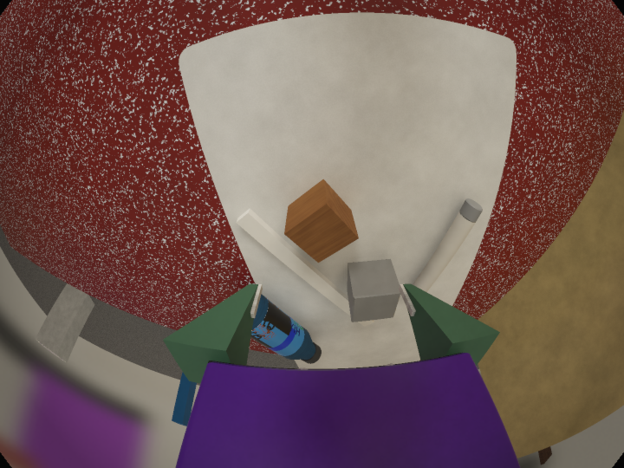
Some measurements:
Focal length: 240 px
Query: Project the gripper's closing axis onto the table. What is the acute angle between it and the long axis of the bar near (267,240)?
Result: 51 deg.
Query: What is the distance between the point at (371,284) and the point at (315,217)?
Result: 8.7cm.
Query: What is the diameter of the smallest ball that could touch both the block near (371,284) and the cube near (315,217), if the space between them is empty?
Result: 4.5cm.
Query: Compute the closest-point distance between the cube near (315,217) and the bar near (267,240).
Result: 2.5cm.
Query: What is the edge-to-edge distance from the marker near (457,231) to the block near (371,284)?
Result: 2.9cm.
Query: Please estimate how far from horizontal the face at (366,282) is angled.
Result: 90 deg.
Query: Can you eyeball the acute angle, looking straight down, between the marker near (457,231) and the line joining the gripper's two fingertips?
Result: 79 deg.
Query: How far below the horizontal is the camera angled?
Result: 52 deg.
